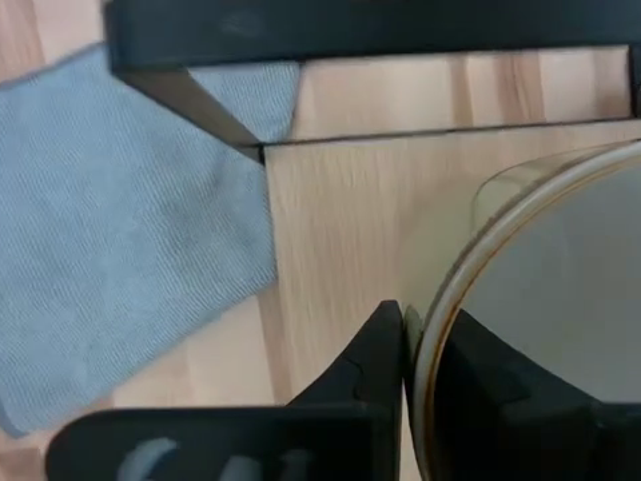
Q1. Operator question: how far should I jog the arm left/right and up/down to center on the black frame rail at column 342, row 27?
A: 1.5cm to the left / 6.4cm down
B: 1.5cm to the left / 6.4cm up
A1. B

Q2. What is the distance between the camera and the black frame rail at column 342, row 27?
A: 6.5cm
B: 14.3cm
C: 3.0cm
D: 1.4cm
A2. A

